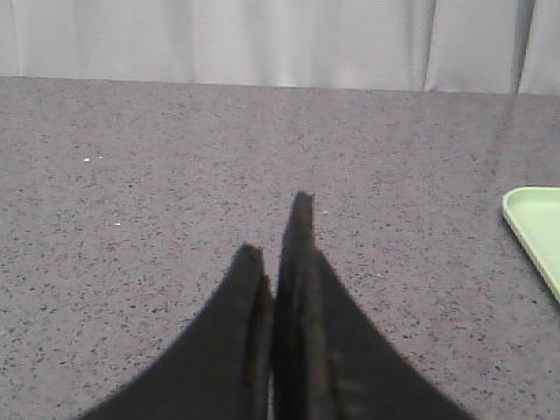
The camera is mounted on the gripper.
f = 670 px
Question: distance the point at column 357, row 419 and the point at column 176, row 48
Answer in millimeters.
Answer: 681 millimeters

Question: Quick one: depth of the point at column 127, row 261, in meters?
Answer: 0.454 meters

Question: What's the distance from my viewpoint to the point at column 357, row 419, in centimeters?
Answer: 7.0 centimeters

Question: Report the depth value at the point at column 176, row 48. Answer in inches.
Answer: 28.0 inches

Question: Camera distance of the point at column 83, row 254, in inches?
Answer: 18.0 inches

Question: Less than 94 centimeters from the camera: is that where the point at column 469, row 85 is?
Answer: Yes

